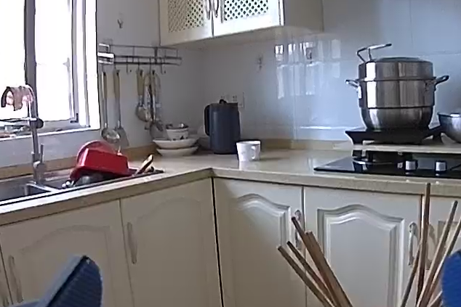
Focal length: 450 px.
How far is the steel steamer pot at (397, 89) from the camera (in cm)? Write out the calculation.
True span ~ 29.0 cm
Opposite edges: (356, 78), (433, 106)
Span in the image = sqrt((433 - 356)**2 + (106 - 78)**2) = 82 px
Depth = focal length * true span / span in the image = 450 * 29.0 / 82 = 159.1 cm
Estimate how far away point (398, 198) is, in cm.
128.0
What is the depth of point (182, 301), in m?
1.573
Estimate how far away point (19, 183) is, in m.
1.433
